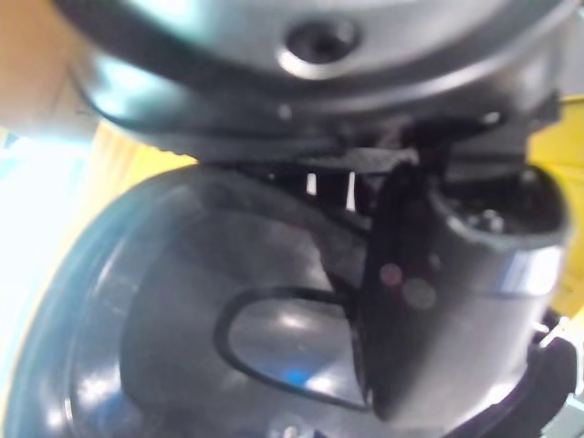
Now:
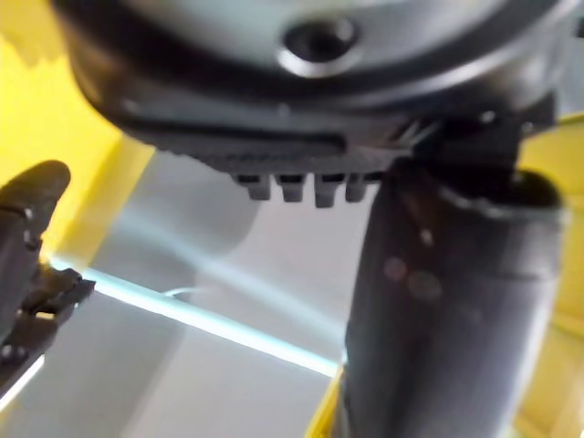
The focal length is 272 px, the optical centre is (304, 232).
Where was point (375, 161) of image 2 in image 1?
on the gripper
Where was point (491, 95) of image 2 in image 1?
on the gripper
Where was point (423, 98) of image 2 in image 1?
on the gripper
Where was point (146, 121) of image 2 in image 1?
on the gripper
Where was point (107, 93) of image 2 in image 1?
on the gripper
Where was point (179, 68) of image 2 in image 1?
on the gripper
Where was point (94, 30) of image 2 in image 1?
on the gripper
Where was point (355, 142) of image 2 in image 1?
on the gripper
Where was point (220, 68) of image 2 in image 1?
on the gripper
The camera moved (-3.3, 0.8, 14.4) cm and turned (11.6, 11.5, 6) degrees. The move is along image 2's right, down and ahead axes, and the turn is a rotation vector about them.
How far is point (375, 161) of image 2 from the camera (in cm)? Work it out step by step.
In image 1: it moves with the camera, so can't triangulate
Estimated depth ≈ 6.5 cm
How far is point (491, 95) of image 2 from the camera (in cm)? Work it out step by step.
In image 1: it moves with the camera, so can't triangulate
Estimated depth ≈ 4.8 cm
